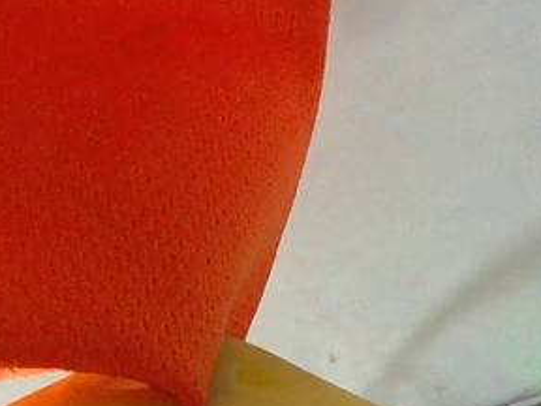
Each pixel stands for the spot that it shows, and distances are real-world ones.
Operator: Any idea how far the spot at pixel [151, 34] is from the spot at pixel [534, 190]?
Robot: 9.2 cm
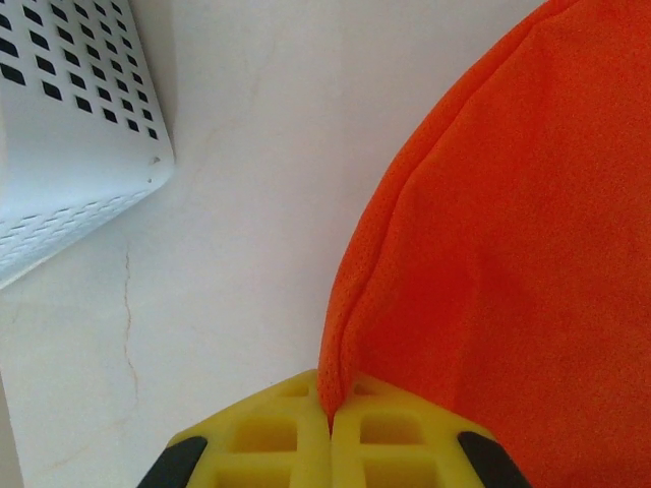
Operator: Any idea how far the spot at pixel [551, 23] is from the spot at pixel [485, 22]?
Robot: 2.2 cm
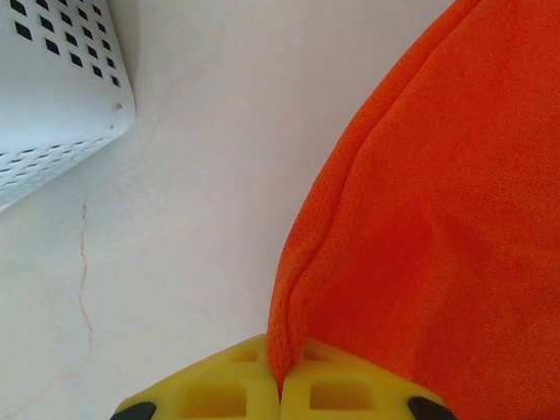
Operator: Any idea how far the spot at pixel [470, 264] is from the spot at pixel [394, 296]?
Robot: 2.9 cm
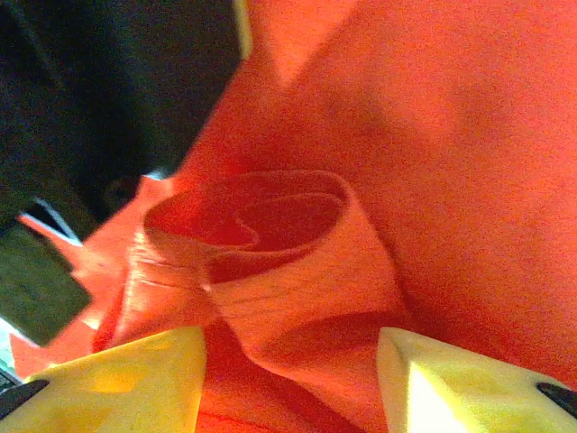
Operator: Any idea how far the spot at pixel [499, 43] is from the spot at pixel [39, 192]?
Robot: 10.4 cm
